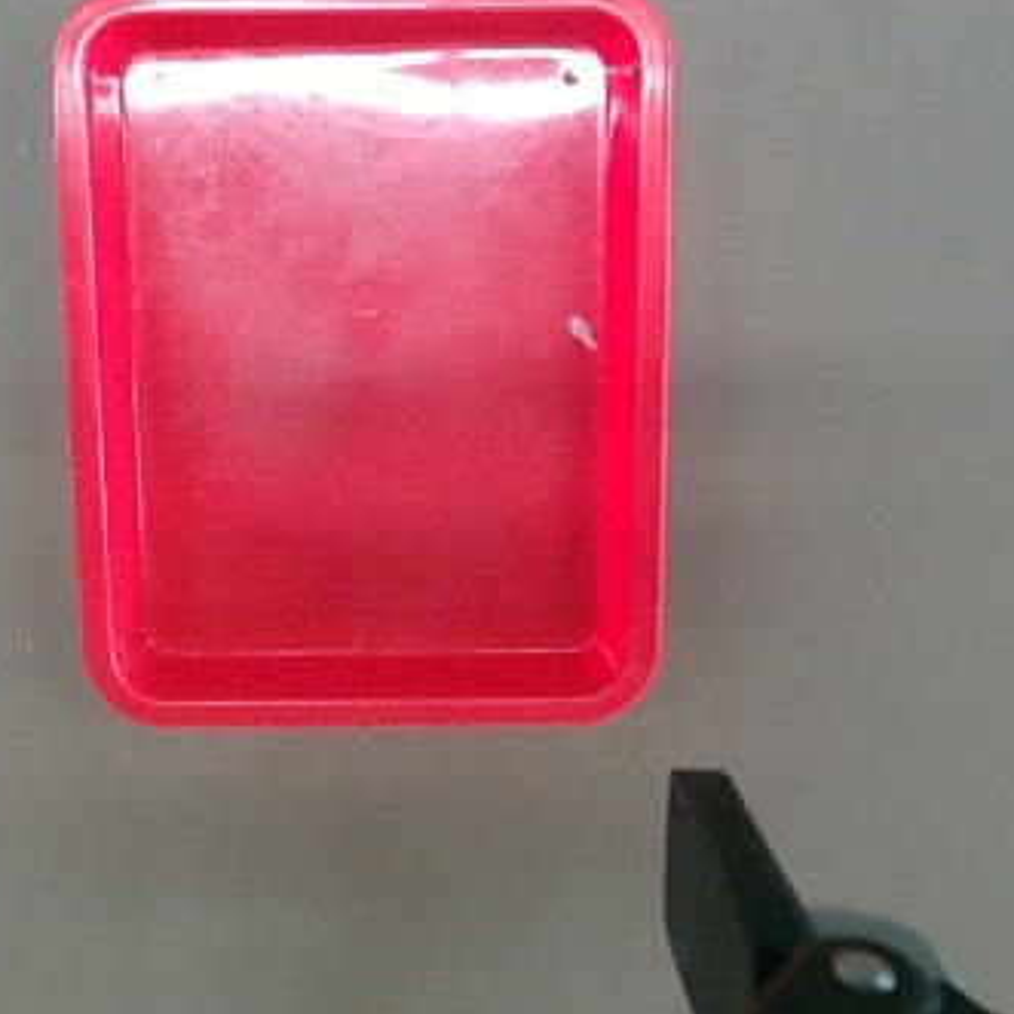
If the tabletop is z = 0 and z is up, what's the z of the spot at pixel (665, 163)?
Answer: It's 22 millimetres up.
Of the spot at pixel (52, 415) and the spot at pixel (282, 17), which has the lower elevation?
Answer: It's the spot at pixel (52, 415).
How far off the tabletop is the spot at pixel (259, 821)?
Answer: It's 0 millimetres up.
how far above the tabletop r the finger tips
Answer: The tips are 394 millimetres up.
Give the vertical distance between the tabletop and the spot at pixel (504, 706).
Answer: It's 30 millimetres up.
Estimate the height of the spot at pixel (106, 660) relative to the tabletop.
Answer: It's 29 millimetres up.
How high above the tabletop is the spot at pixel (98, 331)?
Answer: It's 25 millimetres up.
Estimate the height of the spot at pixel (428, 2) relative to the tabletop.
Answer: It's 27 millimetres up.
